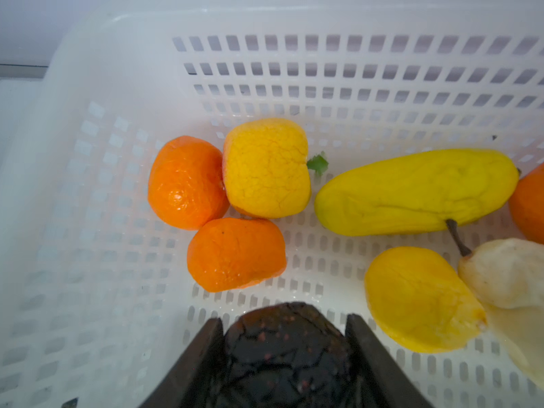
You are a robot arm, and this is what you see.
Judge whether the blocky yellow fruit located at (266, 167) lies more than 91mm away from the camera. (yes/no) yes
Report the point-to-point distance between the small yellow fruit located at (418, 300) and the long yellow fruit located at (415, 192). about 53mm
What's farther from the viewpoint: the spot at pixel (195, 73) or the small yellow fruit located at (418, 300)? the spot at pixel (195, 73)
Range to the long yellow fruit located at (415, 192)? about 125mm
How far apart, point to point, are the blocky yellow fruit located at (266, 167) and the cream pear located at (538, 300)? about 140mm
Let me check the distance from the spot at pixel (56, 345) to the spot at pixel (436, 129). about 240mm
